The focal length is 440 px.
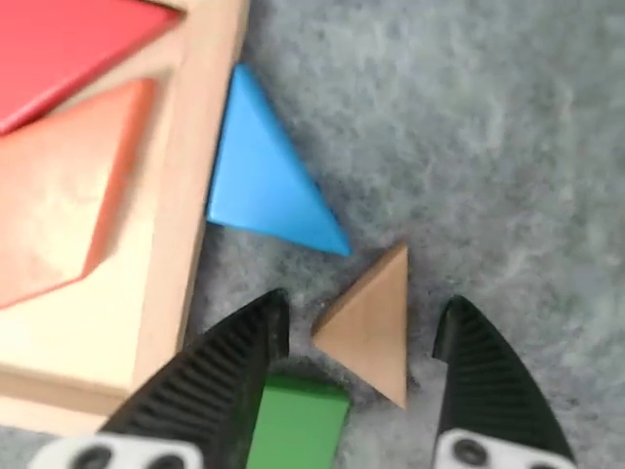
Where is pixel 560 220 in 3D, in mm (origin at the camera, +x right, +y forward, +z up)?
(59, 110, 4)

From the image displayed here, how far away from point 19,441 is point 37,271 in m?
0.065

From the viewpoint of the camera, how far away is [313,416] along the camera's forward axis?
0.406 feet

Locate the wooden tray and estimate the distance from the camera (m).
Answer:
(200, 177), 0.100 m

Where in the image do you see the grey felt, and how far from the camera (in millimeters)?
(470, 127), 102 millimeters

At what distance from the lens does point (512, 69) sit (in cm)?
9.8

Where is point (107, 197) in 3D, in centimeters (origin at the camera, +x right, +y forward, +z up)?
(-5.0, 10.4, 0.9)

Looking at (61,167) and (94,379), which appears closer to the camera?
(61,167)

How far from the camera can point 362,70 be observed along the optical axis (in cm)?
9.8

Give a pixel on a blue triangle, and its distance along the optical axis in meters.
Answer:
(260, 181), 0.099 meters

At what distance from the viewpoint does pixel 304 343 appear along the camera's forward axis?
123 mm

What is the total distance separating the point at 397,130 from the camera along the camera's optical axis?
10.2cm

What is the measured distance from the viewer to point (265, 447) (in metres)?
0.127

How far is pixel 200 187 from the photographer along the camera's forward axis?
0.101 metres

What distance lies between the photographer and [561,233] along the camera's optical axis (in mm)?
111

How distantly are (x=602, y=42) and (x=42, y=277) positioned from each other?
0.142m

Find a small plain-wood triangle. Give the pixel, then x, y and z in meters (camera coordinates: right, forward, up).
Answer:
[370,333], at (0.012, 0.110, -0.025)

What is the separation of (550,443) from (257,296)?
0.073m

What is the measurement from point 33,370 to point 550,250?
0.142 m

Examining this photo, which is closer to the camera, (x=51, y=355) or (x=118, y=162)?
(x=118, y=162)
